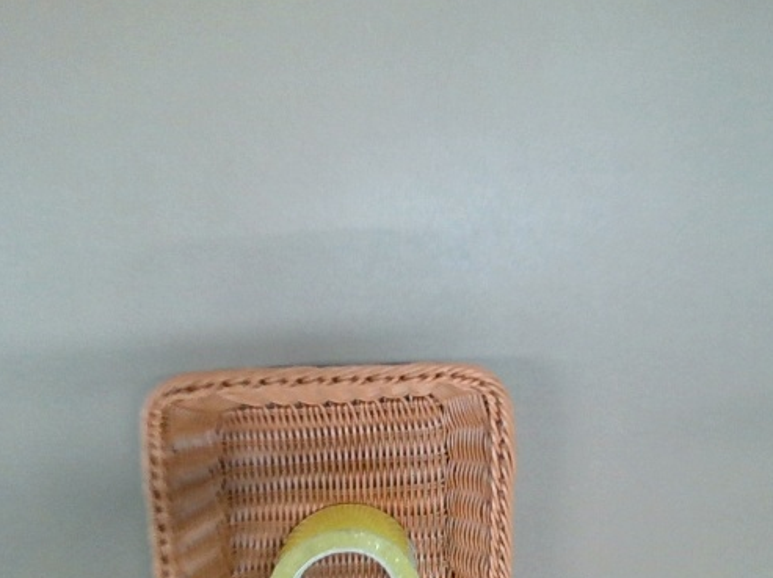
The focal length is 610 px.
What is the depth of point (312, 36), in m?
0.416
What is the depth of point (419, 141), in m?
0.432
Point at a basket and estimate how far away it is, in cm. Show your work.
Pixel: (254, 448)
Opposite edges: (154, 556), (510, 556)
Apparent size = 510 - 154 = 356 px
True size ≈ 24.3 cm
Depth = focal length × true size / apparent size = 610 × 24.3 / 356 = 41.6 cm
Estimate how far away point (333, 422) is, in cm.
45.4
